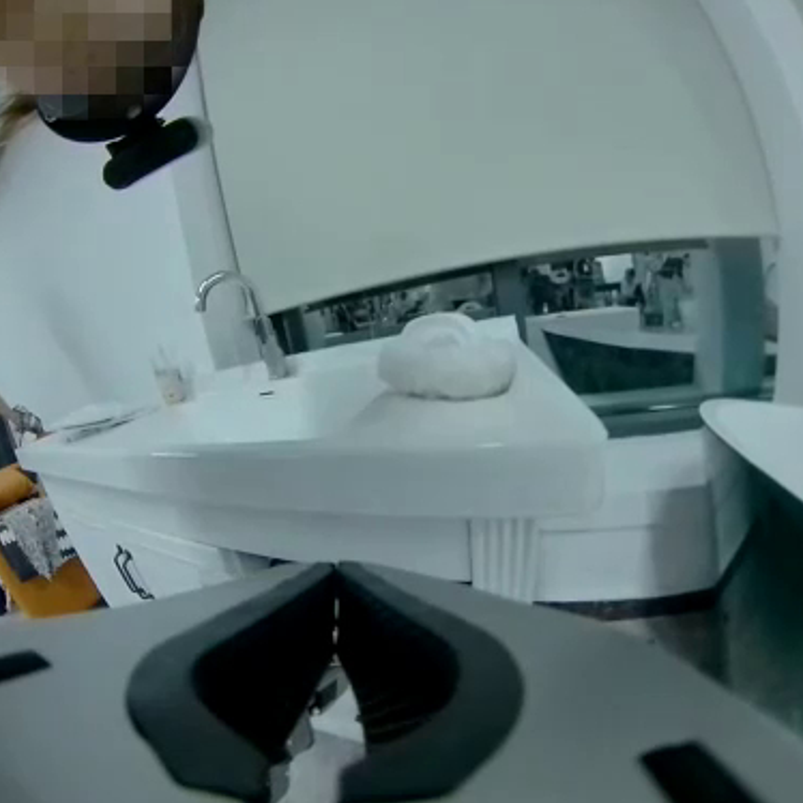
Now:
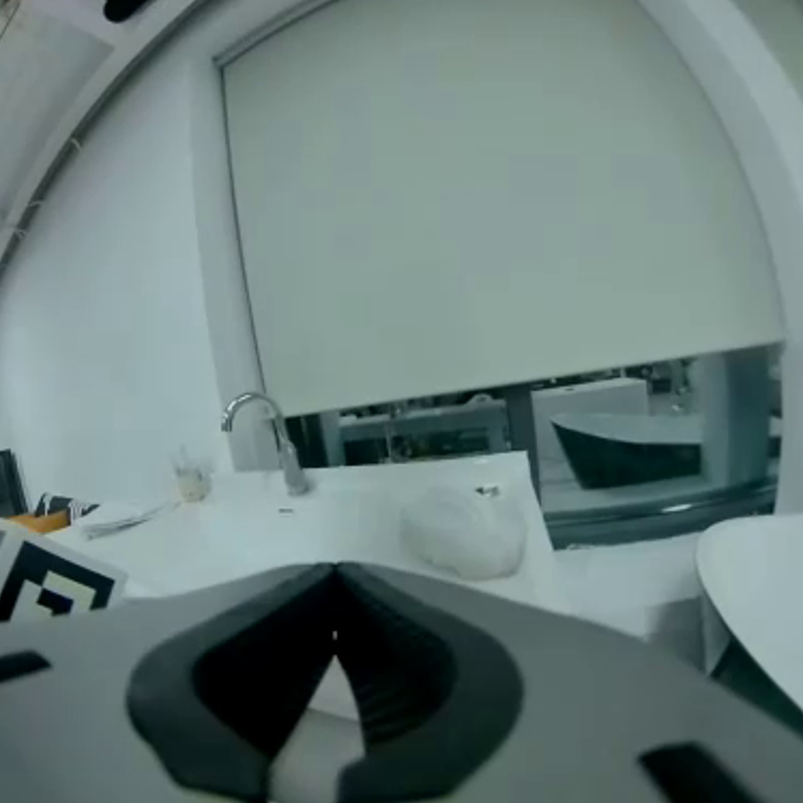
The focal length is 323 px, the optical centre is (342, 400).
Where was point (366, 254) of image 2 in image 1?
[343, 137]
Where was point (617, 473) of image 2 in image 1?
[608, 380]
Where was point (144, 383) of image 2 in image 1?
[120, 294]
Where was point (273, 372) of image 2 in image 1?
[249, 262]
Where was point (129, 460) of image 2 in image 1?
[112, 380]
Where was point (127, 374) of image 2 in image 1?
[103, 290]
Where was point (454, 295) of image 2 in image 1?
[435, 171]
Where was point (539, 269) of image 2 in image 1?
[523, 144]
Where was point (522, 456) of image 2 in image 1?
[510, 320]
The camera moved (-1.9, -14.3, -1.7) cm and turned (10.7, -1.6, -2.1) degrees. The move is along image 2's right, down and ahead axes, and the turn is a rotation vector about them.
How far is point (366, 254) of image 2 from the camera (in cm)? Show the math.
In image 1: (343, 137)
Lens distortion: too large to triangulate
Depth ≈ 85.2 cm
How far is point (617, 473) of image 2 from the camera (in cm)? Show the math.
In image 1: (608, 380)
Lens distortion: too large to triangulate
Depth ≈ 110.6 cm
